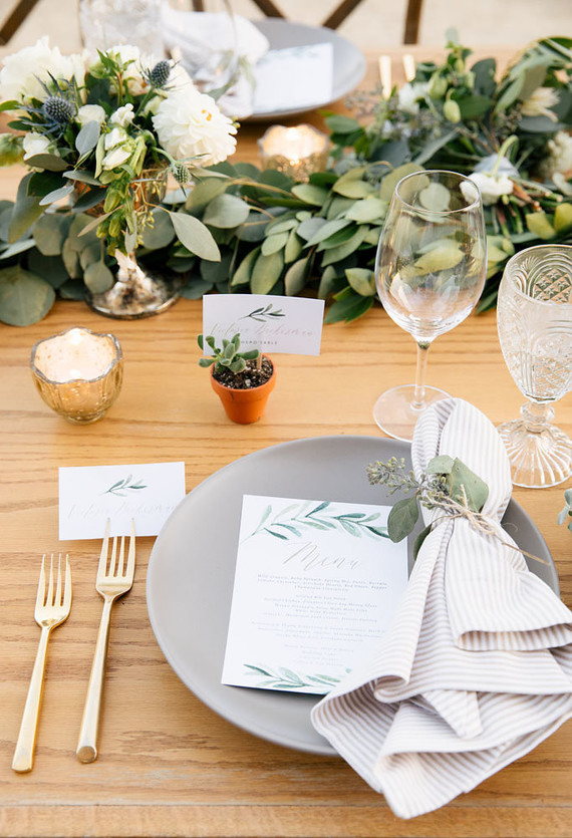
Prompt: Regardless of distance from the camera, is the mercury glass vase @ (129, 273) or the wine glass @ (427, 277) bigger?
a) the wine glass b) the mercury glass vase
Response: a

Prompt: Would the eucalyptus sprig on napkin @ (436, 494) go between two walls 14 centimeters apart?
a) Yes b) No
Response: a

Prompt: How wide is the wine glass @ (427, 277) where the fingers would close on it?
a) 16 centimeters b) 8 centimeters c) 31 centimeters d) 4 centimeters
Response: b

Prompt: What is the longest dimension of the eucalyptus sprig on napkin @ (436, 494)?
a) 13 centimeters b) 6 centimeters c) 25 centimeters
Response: a

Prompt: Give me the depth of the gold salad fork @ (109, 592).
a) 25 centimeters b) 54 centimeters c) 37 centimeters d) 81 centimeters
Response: d

